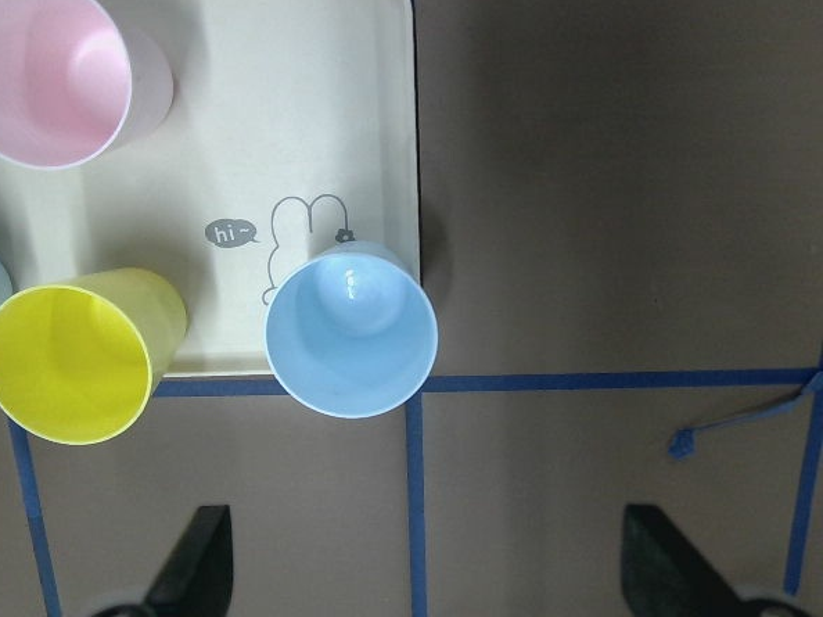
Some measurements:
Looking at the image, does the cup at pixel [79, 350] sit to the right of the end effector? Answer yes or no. No.
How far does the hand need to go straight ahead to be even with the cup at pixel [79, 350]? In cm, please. About 17.6 centimeters.
